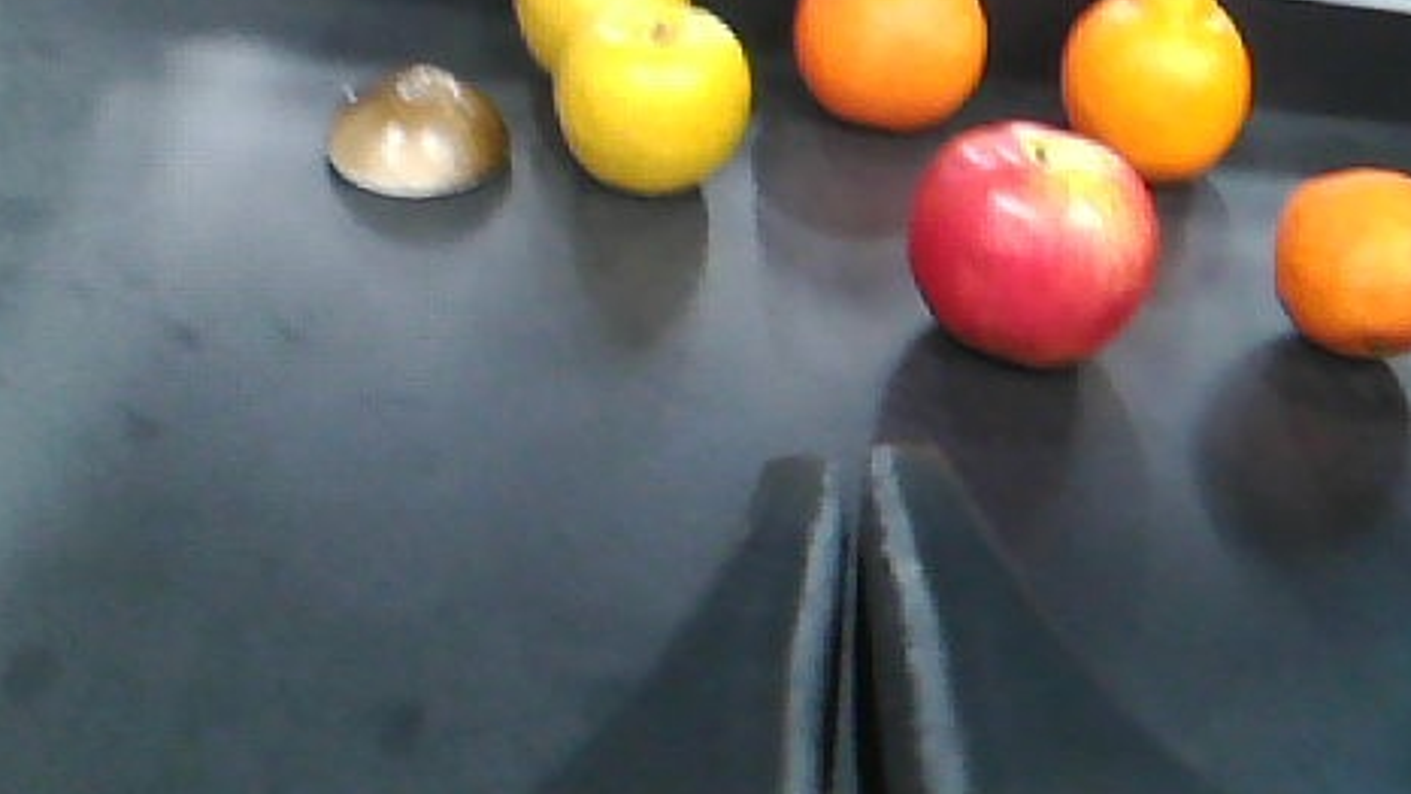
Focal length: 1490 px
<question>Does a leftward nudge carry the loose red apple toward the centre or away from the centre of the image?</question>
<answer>toward the centre</answer>
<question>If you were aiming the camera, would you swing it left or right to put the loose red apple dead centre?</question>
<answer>right</answer>
